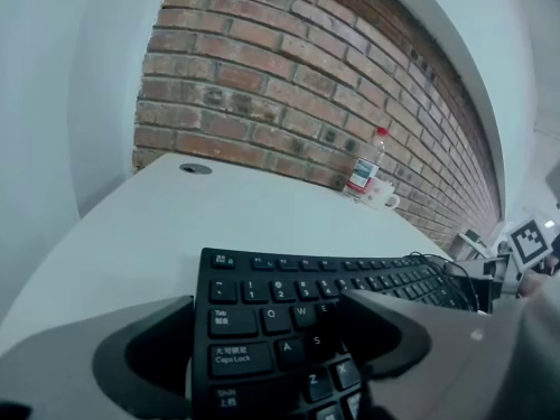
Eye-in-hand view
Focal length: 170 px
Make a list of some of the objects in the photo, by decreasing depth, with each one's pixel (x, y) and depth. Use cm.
white mug: [379, 194]; 45.8 cm
clear plastic bottle: [364, 170]; 41.4 cm

